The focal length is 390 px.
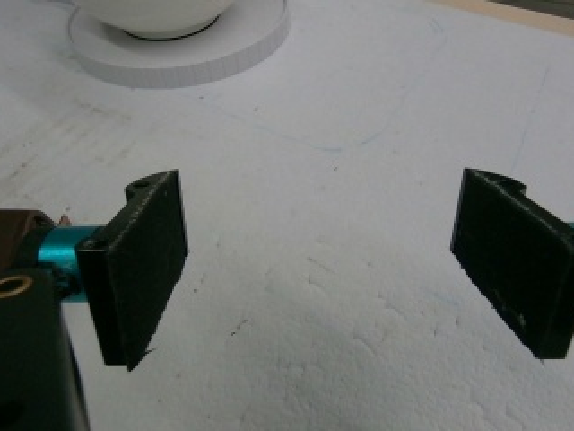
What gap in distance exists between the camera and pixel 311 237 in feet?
0.586

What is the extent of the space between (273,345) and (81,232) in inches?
3.48

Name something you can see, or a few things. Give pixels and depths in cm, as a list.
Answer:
- white mat (339, 162): 20.8 cm

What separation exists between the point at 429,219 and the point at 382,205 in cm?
2.2

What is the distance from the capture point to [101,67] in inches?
10.20

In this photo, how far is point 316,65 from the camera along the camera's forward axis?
265 mm

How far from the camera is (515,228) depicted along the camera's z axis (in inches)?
3.30

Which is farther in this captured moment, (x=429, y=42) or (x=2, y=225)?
(x=429, y=42)

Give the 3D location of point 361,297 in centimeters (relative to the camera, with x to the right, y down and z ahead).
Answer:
(3.0, 3.3, 15.9)

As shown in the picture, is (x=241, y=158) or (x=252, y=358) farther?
(x=241, y=158)

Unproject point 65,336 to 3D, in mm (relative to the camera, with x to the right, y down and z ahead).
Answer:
(-33, 18, 58)

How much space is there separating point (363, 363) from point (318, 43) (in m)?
0.226

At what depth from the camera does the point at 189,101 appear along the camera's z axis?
0.246 m

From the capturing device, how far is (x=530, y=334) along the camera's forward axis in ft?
0.264

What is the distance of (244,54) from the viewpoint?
260mm

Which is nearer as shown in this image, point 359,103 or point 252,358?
point 252,358

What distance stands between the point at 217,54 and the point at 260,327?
0.184 m

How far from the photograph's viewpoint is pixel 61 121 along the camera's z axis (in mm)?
239
